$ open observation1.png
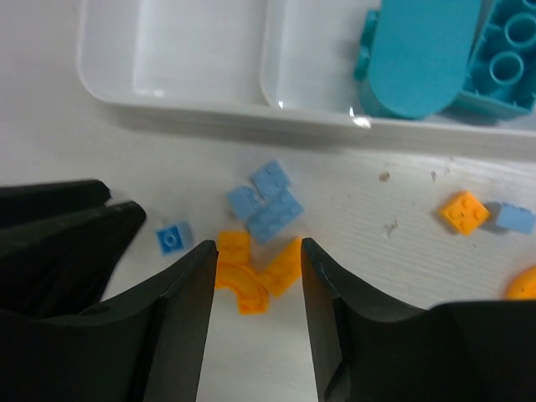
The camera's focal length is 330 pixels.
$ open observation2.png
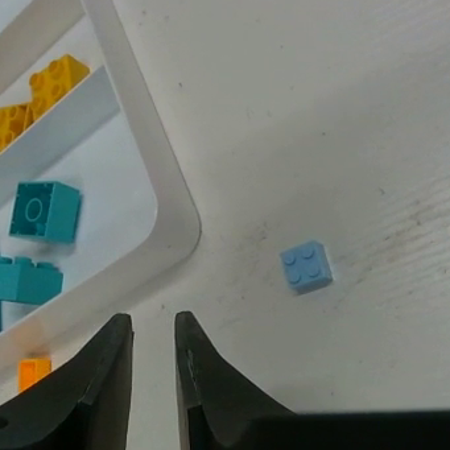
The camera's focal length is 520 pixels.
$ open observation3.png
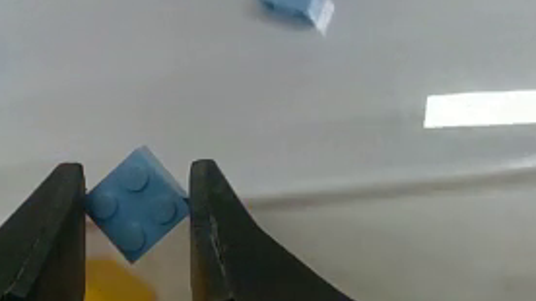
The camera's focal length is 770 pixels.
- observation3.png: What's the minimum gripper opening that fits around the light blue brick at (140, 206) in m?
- 0.017 m.
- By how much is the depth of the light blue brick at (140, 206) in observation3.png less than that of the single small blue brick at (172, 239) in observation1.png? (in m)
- 0.033 m.
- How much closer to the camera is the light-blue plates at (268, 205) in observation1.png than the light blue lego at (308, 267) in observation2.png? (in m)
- 0.029 m.
